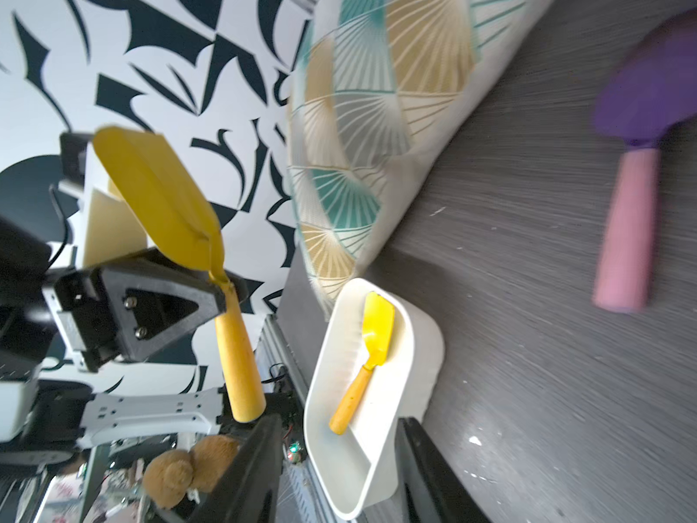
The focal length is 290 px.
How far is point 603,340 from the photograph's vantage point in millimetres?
220

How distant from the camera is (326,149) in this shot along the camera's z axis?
31.9cm

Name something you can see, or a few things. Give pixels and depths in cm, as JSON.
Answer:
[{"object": "tub", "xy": [420, 344], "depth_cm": 30.1}]

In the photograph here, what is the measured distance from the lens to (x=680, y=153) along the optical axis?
205 mm

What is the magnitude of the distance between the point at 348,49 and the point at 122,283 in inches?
10.55

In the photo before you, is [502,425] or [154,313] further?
[502,425]

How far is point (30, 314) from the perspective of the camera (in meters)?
0.23

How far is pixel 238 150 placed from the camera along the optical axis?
68.3 centimetres

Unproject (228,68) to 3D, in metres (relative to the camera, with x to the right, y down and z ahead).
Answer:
(-0.252, -0.378, 0.617)

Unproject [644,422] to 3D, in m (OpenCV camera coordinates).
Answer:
(0.197, 0.100, 0.195)

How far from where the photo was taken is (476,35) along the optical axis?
211mm

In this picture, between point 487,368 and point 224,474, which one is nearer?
point 224,474

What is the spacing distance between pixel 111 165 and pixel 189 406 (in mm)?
444

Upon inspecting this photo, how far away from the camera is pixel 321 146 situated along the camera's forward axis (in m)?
0.33

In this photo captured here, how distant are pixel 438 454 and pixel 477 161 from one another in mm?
343

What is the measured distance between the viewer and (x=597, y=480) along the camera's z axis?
20.9 cm

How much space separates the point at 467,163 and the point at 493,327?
187 millimetres

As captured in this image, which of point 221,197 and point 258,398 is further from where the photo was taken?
point 221,197
